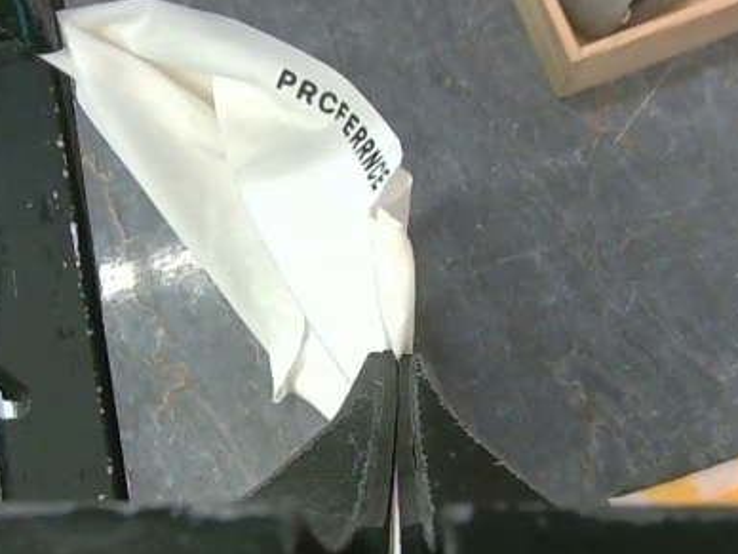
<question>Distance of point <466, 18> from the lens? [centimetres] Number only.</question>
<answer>43.7</answer>
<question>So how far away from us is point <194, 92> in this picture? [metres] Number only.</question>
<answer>0.292</answer>
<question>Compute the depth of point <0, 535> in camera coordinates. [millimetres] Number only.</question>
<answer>35</answer>
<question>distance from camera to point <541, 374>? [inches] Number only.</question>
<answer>15.7</answer>
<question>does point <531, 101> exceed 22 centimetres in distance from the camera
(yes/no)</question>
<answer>yes</answer>
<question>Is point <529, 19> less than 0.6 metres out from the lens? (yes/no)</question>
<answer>yes</answer>
